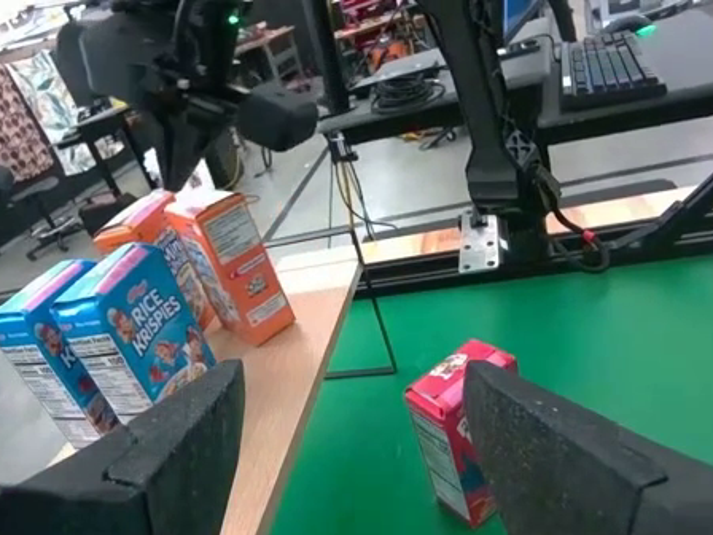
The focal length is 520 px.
Before grasping the red cereal box near column 433, row 397, what lateral and vertical alignment move is needed (millimetres)? Leave out the unit. Use signs: + is right and up. Answer: 73, -130
Determine the left-right offset of the orange box near column 210, row 215 from the fingertips. Give it in millimetres. Leave out the unit. Positive means right. Answer: -85
In the approach direction, what's the distance between the fingertips and the red cereal box near column 433, row 397 (millimetres)? Leave out the unit. Answer: 206
Would the hand remain short of the blue cereal box near column 129, row 325 following a 83 mm forward move along its axis? (yes/no) Answer: yes
How much farther forward along the tool axis is the orange box near column 210, row 215 than the fingertips (millimetres)? Leave out the unit. Answer: 290
left or right for the blue cereal box near column 129, row 325 Answer: left
